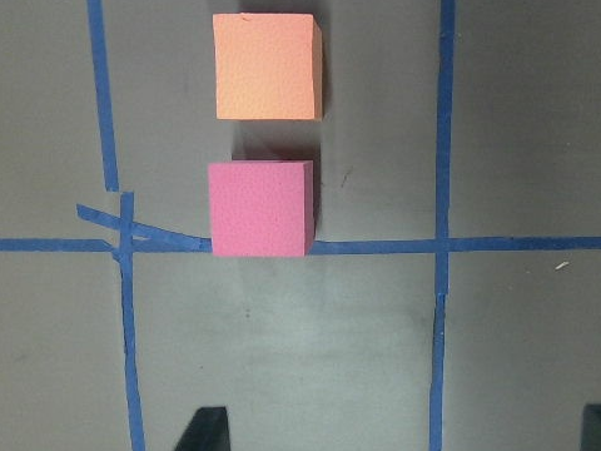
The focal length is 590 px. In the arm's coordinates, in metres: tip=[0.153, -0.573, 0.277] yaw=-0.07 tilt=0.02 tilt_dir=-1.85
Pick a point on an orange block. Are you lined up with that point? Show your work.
Orange block: pixel (268, 54)
Spot straight below the gripper: (388, 239)
Gap right in the image ≈ -0.071 m
Gap up in the image ≈ 0.122 m
Image right, in the arm's axes = (cos(yaw), sin(yaw)) = (cos(-0.07), sin(-0.07)) = (0.998, -0.070)
Image up, in the arm's axes = (-sin(yaw), cos(yaw)) = (0.070, 0.998)
Move = gap right · image right + gap up · image up = -0.071 · (0.998, -0.070) + 0.122 · (0.070, 0.998) = (-0.062, 0.127) m
Goal = tip + move = (0.153, -0.573) + (-0.062, 0.127) = (0.091, -0.446) m
Length of the move = √((-0.062)² + 0.127²) = 0.141 m
Lined up (within 0.02 m)? 0.141 ≥ 0.02, so no
